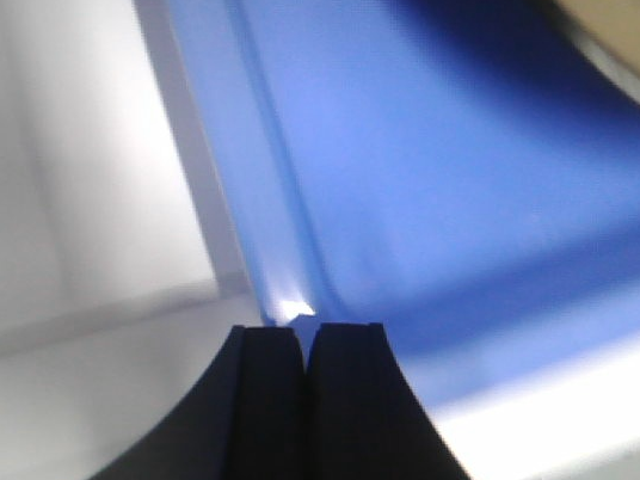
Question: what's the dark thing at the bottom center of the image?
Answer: the gripper's fingers

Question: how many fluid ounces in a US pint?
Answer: 16 fluid ounces

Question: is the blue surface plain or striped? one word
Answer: Plain

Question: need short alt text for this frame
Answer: Blurry gripper view of a blue tray

Question: More than 29 centimeters between the camera and the point at column 235, row 177? Return a boolean.
Answer: False

